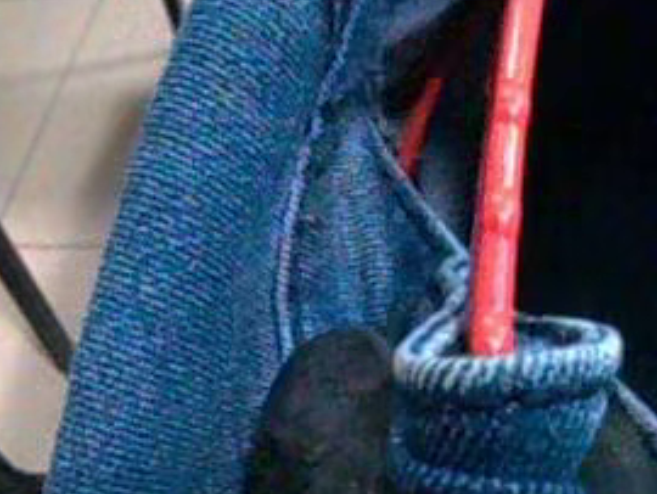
**Can you tell how much farther the camera is from point (x=256, y=137) than from point (x=538, y=422), in m?**
0.040 metres

**Tell me the distance between the camera and point (x=244, y=96). Give it in m.**
0.099 metres

**Depth order question: does point (x=259, y=156) come after point (x=361, y=281) going away from the camera?**
no

**How far apart are point (x=538, y=422) and point (x=361, y=281) in real space, point to point, in m?**
0.063 metres

**How far apart, point to point, are point (x=259, y=156) and point (x=244, y=96), in m?**
0.006 metres

